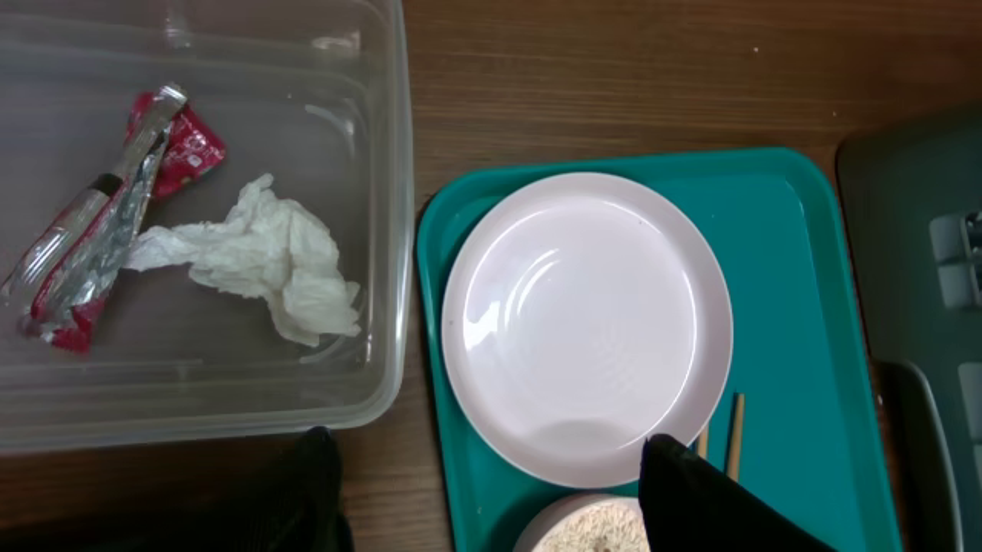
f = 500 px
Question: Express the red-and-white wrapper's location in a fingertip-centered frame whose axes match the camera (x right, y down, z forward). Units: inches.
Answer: [-6.8, -2.2, 5.0]

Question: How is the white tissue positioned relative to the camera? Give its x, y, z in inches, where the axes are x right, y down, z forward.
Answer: [-4.3, -0.2, 9.5]

